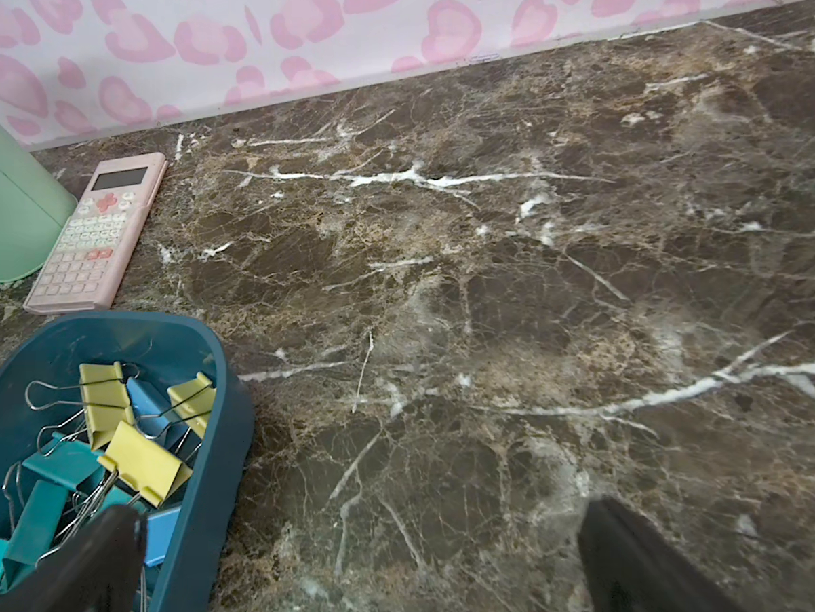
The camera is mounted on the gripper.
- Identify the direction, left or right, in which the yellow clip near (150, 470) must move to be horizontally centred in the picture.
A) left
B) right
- B
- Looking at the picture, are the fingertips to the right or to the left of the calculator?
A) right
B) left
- A
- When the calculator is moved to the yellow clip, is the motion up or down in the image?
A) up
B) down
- B
